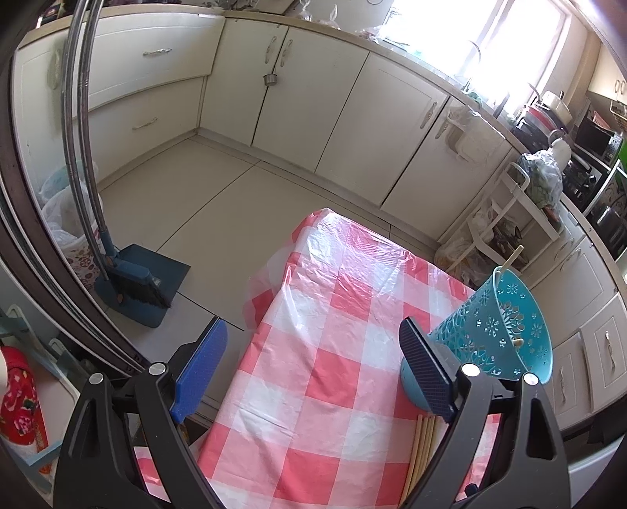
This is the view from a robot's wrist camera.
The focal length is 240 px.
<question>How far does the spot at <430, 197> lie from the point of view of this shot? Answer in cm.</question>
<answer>About 102.8 cm.</answer>
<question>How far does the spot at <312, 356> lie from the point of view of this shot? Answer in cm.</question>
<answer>About 23.6 cm.</answer>
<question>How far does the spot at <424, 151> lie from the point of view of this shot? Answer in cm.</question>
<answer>About 90.0 cm.</answer>
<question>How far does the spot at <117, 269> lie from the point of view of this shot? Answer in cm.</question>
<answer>About 39.4 cm.</answer>
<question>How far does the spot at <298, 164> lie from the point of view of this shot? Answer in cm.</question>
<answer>About 115.0 cm.</answer>
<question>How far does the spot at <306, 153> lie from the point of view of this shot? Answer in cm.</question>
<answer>About 109.7 cm.</answer>
